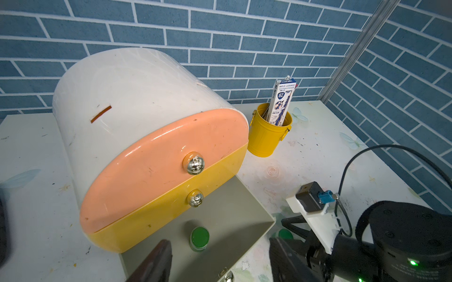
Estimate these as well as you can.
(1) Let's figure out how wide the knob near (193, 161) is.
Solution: Approx. 2.3 cm.
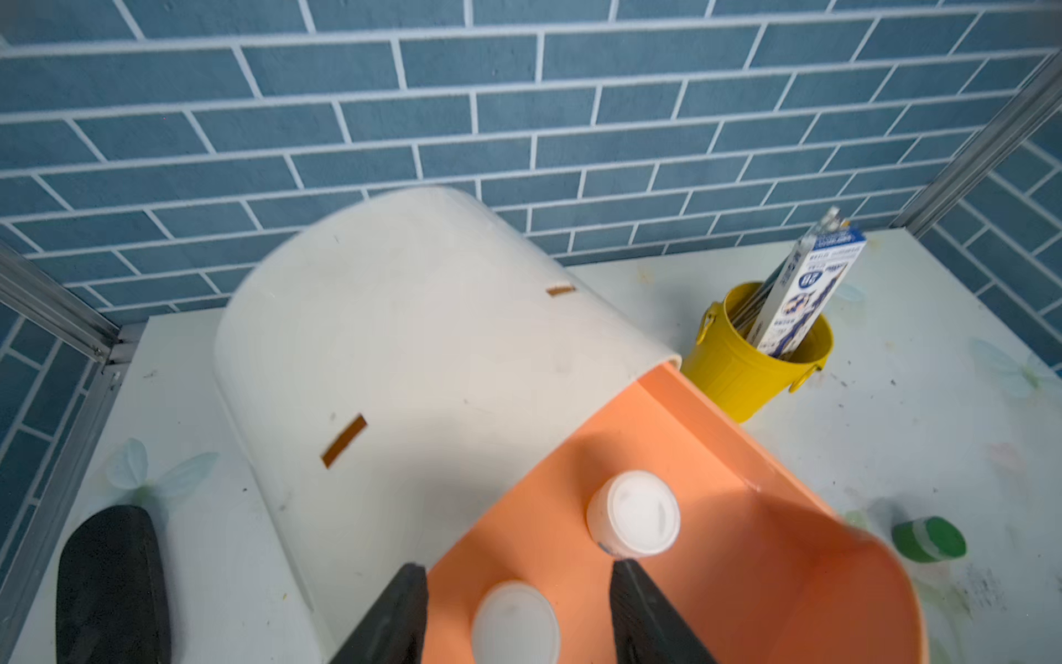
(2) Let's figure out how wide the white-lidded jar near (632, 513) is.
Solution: Approx. 4.2 cm.
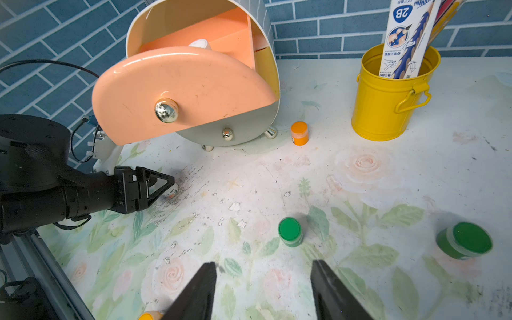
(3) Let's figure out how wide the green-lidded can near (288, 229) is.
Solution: Approx. 3.3 cm.
